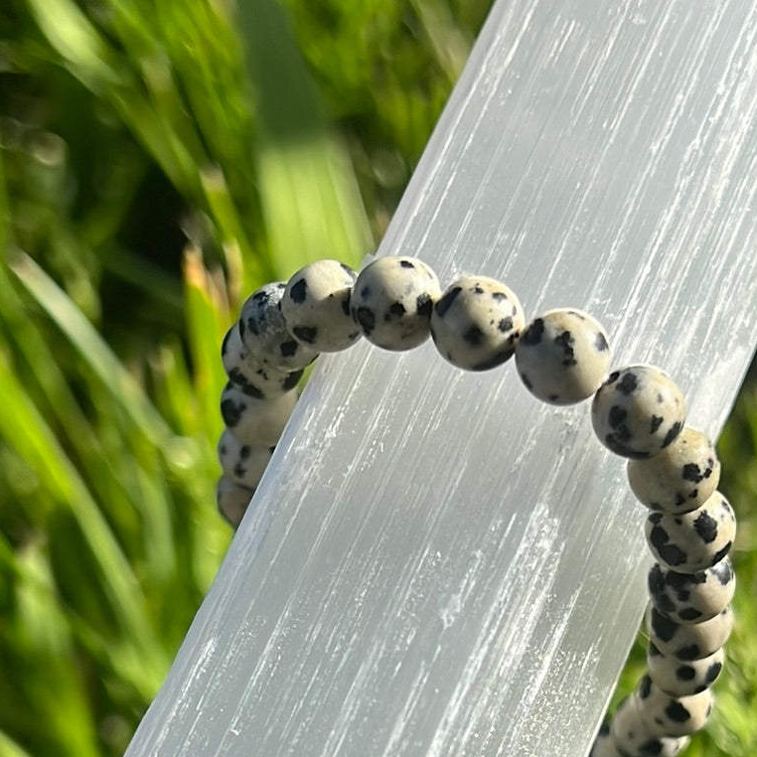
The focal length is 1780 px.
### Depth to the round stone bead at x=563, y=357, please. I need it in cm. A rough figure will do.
Its depth is about 15 centimetres.

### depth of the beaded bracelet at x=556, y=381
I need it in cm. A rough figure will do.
It's 15 centimetres away.

